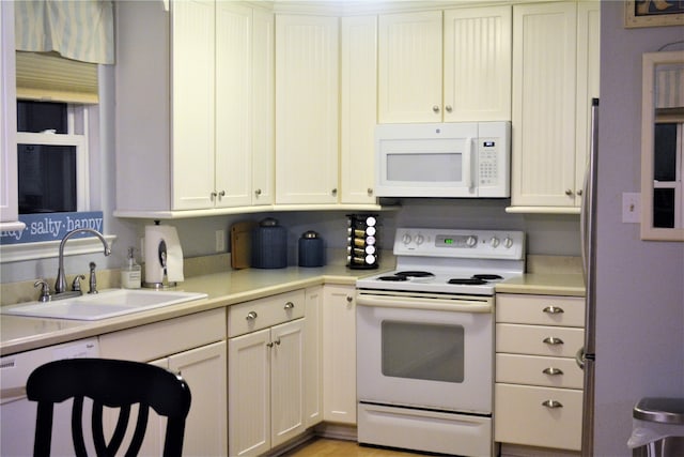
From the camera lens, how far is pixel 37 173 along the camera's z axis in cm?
369

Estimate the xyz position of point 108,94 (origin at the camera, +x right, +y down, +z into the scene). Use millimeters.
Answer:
(-1037, -593, 3957)

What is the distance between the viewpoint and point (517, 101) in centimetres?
441

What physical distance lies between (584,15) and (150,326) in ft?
8.25

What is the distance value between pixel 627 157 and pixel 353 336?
2.04 metres

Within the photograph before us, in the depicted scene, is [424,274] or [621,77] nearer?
[621,77]

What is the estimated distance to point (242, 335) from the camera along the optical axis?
12.7ft

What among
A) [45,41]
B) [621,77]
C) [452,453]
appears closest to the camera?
[621,77]

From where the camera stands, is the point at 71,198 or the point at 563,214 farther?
the point at 563,214

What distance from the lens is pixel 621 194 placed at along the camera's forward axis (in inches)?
110

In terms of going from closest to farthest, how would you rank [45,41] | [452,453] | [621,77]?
[621,77] < [45,41] < [452,453]

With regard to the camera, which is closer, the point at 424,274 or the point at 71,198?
the point at 71,198

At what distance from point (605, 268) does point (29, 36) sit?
2.35 meters

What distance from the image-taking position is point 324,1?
15.3ft

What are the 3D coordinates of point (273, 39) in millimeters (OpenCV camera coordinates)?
(-359, -984, 4637)

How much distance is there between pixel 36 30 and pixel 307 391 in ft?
6.88

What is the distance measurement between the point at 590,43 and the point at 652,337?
1.92 metres

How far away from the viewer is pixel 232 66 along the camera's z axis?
4.28 m

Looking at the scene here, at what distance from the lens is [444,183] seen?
14.9 ft

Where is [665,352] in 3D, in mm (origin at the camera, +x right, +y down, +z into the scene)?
(1008, 386, 2777)

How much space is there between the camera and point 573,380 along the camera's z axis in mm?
4051

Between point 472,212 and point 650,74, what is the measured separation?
6.95 feet

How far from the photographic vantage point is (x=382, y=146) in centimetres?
464
